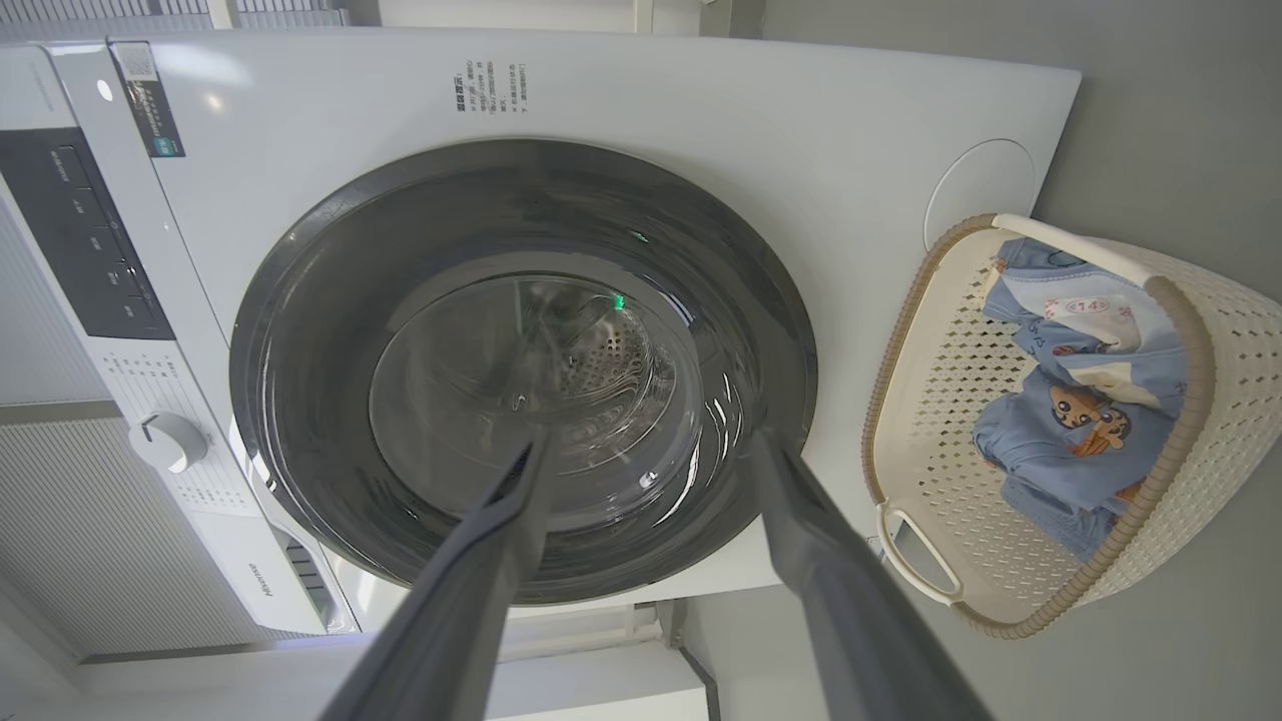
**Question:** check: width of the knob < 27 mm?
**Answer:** nope

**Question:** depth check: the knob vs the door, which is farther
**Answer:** the knob

